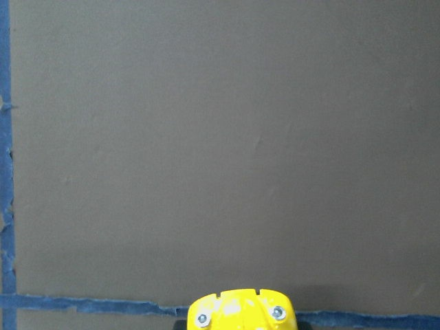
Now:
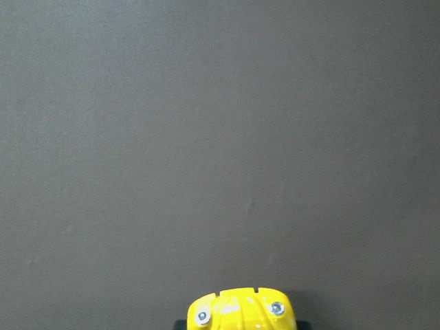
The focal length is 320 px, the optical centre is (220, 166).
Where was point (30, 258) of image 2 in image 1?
[66, 175]
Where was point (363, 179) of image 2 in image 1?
[360, 124]
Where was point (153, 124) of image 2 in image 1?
[175, 61]
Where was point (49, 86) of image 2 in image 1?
[79, 19]
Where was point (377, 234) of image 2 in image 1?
[366, 173]
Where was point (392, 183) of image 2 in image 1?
[386, 130]
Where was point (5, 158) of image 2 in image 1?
[41, 85]
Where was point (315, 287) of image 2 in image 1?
[307, 213]
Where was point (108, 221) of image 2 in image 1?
[133, 147]
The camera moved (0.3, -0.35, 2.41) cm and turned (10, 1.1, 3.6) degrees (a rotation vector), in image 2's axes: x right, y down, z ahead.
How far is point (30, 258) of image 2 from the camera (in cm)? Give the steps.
Match in image 1: (66, 175)
Lens distortion: small
With the camera's turn undone = (66, 175) rotated by (-10, -1.1, -3.6) degrees = (57, 242)
Parallax in x = 57 - 30 = 27 px
Pixels from centre = 57 - 220 = -163 px
Depth = (focal length · move right - pixels from centre · move ahead) / parallax = (320 · 0.3 - (-163) · 2.41) / 27 = (96 - (-392.83)) / 27 = 488.83 / 27 = 18.1 cm
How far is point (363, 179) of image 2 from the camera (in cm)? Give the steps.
Match in image 1: (360, 124)
Lens distortion: small
With the camera's turn undone = (360, 124) rotated by (-10, -1.1, -3.6) degrees = (350, 172)
Parallax in x = 350 - 363 = -13 px
Pixels from centre = 350 - 220 = 130 px
Depth = (focal length · move right - pixels from centre · move ahead) / parallax = (320 · 0.3 - 130 · 2.41) / (-13) = (96 - 313.3) / (-13) = -217.3 / (-13) = 16.7 cm
